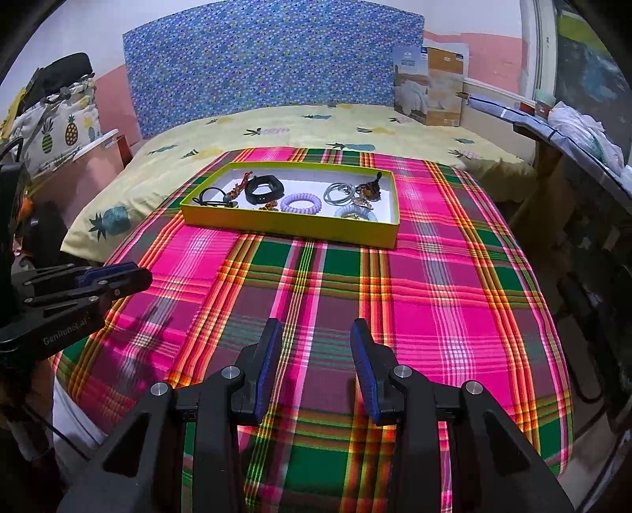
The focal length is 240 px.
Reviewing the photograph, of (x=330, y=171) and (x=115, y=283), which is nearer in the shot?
(x=115, y=283)

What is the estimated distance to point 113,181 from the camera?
675 millimetres

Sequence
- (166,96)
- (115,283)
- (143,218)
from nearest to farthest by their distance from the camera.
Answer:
(115,283), (143,218), (166,96)

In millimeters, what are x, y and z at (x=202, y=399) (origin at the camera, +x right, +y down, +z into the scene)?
(-35, 42, 62)

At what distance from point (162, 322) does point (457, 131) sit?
160.6 centimetres

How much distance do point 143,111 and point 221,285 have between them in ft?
5.253

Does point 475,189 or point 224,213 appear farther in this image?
point 475,189

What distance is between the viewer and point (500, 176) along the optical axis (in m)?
0.729

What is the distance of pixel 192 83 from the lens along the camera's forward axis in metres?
1.016

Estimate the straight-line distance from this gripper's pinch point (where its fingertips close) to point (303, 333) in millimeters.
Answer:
67

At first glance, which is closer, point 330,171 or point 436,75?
point 330,171

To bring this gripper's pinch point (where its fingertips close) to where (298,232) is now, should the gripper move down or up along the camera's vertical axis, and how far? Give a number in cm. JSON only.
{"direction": "up", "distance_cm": 7.3}

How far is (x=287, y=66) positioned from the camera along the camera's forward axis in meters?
1.098

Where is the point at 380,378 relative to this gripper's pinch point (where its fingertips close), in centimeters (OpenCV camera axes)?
(2.2, 0.3, -5.4)

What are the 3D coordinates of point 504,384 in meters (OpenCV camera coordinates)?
(0.162, 0.102, 0.141)

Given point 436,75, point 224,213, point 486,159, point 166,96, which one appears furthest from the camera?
point 166,96

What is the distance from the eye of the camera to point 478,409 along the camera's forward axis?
0.053m

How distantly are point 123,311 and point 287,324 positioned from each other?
0.184m

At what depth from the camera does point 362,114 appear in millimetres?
1199

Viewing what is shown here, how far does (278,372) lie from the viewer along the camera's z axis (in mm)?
166

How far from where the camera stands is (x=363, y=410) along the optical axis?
0.143 metres

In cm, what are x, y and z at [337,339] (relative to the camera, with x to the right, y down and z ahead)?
(1.8, 6.0, 18.8)

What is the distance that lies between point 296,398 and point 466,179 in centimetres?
49.5

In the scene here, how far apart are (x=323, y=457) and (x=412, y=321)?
0.132 metres

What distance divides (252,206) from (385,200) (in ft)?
0.629

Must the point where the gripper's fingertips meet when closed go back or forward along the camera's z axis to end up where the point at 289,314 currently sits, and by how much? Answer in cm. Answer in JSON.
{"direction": "forward", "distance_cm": 7.7}

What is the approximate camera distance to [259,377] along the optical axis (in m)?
0.076
